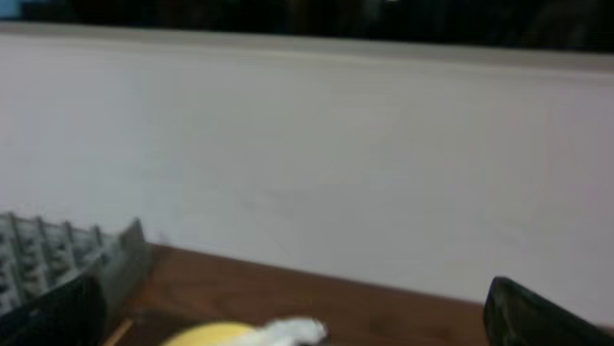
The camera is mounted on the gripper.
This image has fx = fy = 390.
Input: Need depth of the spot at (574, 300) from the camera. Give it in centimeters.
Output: 59.1 centimeters
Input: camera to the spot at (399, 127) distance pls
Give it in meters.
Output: 0.542 meters
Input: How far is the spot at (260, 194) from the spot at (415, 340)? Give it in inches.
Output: 12.2 inches
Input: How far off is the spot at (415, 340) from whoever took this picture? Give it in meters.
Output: 0.541 meters
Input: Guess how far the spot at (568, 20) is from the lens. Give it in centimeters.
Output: 48.7 centimeters
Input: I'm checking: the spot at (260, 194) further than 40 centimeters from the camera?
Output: yes
